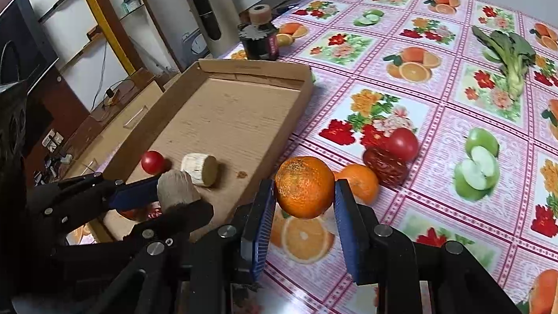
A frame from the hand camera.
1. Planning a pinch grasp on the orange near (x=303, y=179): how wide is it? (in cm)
approx. 3 cm
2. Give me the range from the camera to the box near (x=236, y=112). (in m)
approx. 0.31 m
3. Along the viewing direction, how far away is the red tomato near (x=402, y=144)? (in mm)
approx. 204 mm
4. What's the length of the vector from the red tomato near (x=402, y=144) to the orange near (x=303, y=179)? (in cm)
approx. 13 cm
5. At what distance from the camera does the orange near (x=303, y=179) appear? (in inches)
approx. 4 in
